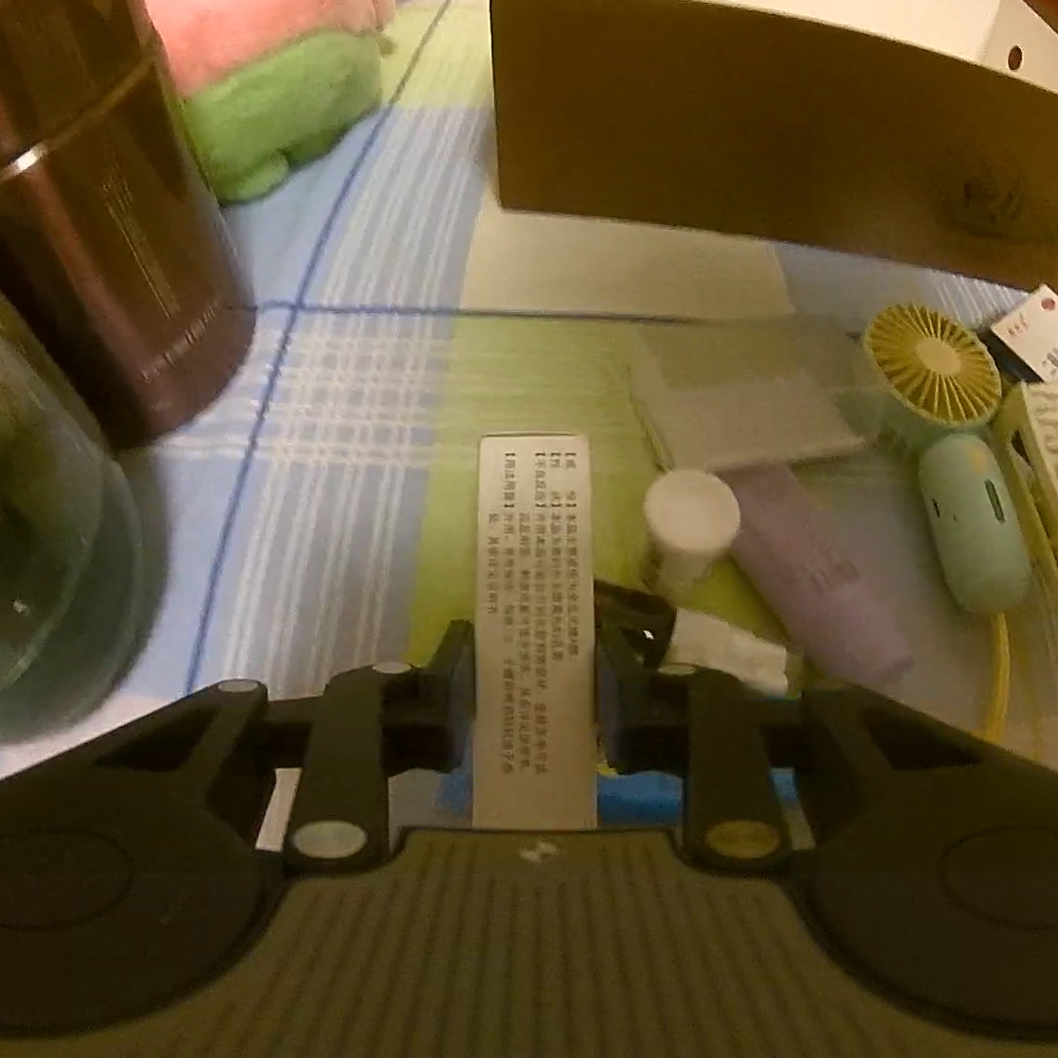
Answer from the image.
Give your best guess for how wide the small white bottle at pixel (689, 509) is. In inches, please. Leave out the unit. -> 0.9
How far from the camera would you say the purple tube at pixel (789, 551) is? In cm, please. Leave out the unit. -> 21.1
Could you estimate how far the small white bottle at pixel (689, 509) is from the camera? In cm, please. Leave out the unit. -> 19.0
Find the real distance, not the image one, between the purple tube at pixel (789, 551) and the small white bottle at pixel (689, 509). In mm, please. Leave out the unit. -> 45
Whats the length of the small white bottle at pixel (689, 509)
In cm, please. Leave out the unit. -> 3.5
